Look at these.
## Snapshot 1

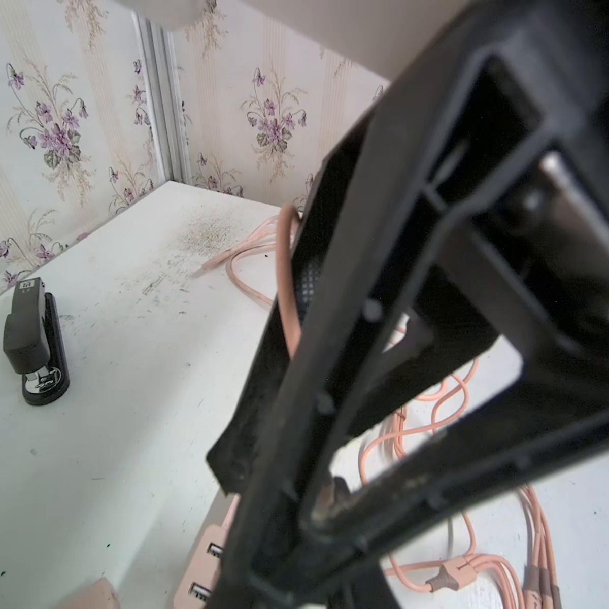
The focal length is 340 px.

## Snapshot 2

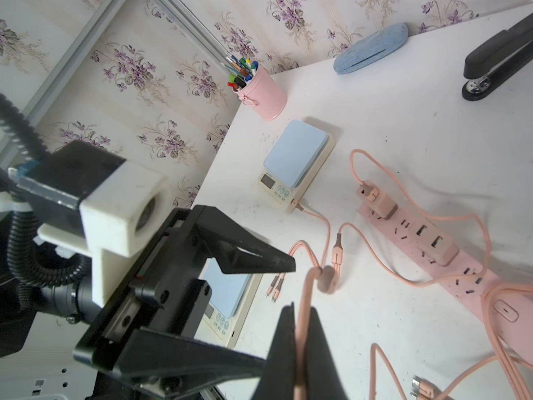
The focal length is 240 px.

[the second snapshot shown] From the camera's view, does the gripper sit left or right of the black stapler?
left
